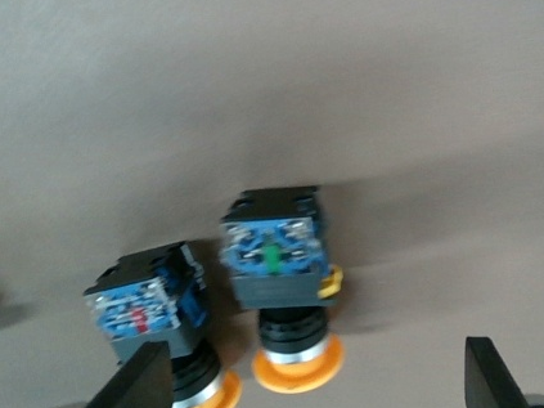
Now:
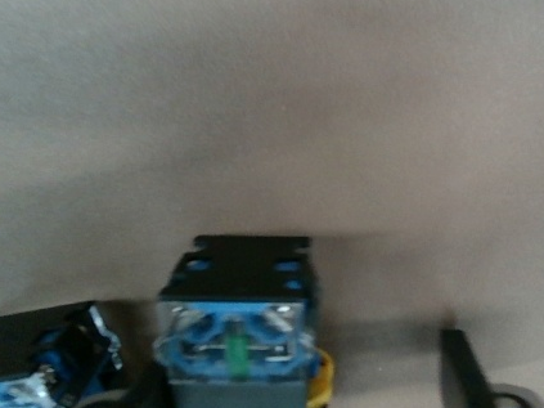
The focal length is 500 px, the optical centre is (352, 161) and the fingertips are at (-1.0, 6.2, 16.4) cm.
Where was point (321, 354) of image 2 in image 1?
[333, 265]
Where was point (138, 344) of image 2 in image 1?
[213, 269]
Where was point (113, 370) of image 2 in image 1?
[199, 289]
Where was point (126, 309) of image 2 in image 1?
[205, 246]
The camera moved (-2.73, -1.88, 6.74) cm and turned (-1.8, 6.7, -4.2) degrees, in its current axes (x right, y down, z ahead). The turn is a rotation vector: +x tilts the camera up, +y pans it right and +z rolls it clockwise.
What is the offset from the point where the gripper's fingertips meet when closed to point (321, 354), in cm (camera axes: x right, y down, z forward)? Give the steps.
In image 1: (333, 265)
Lens distortion: small
Without the rotation = (333, 265) rotated by (1.8, -6.7, 4.2) degrees = (267, 246)
Shift in y = 246 - 354 = -108 px
Pixels from centre = 246 - 161 = 85 px
Depth = (focal length · move down - pixels from centre · move ahead) / shift = (500 · (-1.88) - 85 · 6.74) / (-108) = (-940 - 572.9) / (-108) = -1512.9 / (-108) = 14.0 cm
Right of the camera = (x - centre x) · depth / focal length = (321 - 352) · 14.0 / 500 = -0.9 cm
Down from the camera = (y - centre y) · depth / focal length = (354 - 161) · 14.0 / 500 = 5.4 cm
From the fingertips = (right, down, depth) - fingertips = (-0.9, 5.4, 14.0) - (-1.0, 6.2, 16.4) = (0.1, -0.8, -2.4) cm
If I closed now, would that point be between the fingertips? yes
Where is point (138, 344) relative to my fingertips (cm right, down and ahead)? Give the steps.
In image 1: (213, 269)
Lens distortion: small
Without the rotation = (213, 269) rotated by (1.8, -6.7, 4.2) degrees = (141, 244)
Shift in y = 244 - 344 = -100 px
Pixels from centre = 244 - 161 = 83 px
Depth = (focal length · move down - pixels from centre · move ahead) / shift = (500 · (-1.88) - 83 · 6.74) / (-100) = (-940 - 559.42) / (-100) = -1499.42 / (-100) = 15.0 cm
Right of the camera = (x - centre x) · depth / focal length = (138 - 352) · 15.0 / 500 = -6.4 cm
Down from the camera = (y - centre y) · depth / focal length = (344 - 161) · 15.0 / 500 = 5.5 cm
From the fingertips = (right, down, depth) - fingertips = (-6.4, 5.5, 15.0) - (-1.0, 6.2, 16.4) = (-5.4, -0.7, -1.4) cm
If I closed now, would that point be between the fingertips? no
